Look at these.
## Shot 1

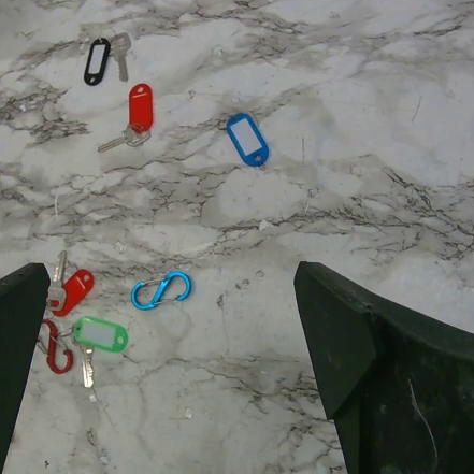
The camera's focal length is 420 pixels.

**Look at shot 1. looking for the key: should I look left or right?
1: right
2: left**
2

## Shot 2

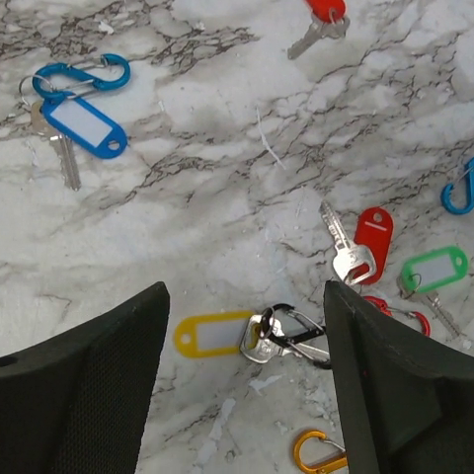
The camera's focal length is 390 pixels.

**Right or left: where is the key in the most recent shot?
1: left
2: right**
2

